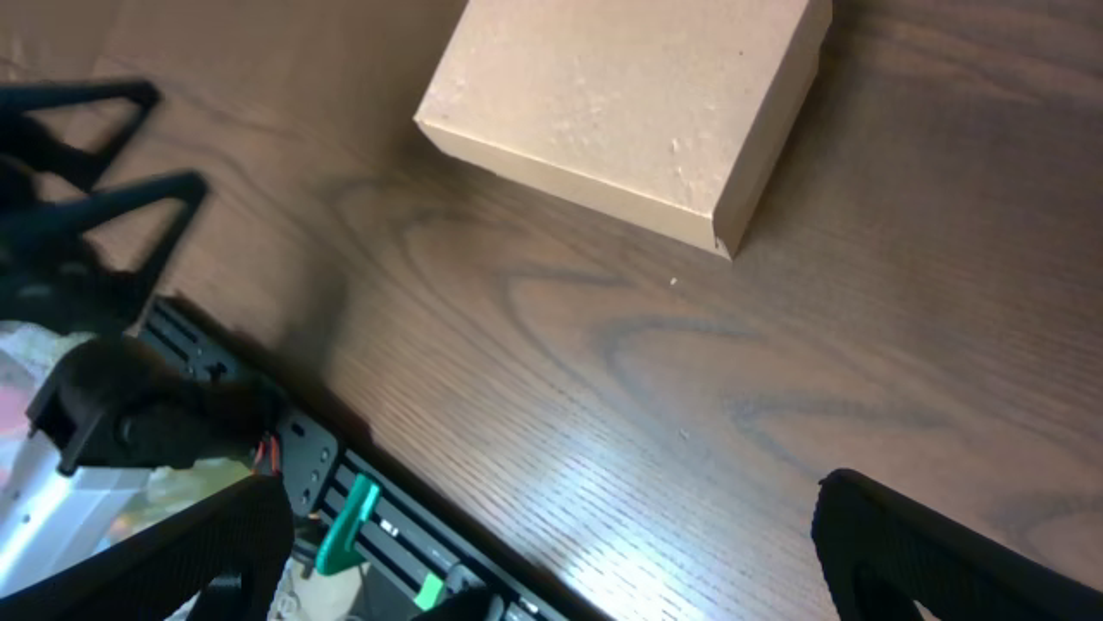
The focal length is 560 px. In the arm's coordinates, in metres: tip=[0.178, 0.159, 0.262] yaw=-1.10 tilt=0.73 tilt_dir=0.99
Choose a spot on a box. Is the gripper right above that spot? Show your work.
Box: at (617, 100)
Spot straight below the gripper: (730, 445)
Offset right in the image ≈ -0.036 m
Offset up in the image ≈ 0.179 m
Image right, in the arm's axes = (cos(yaw), sin(yaw)) = (cos(-1.10), sin(-1.10)) = (0.454, -0.891)
Image up, in the arm's axes = (-sin(yaw), cos(yaw)) = (0.891, 0.454)
Move = offset right × image right + offset up × image up = -0.036 × (0.454, -0.891) + 0.179 × (0.891, 0.454) = (0.143, 0.113) m
Target = tip + move = (0.178, 0.159) + (0.143, 0.113) = (0.321, 0.272) m
Distance to move = √(0.143² + 0.113²) = 0.182 m
Lined up (within 0.02 m)? 0.182 ≥ 0.02, so no
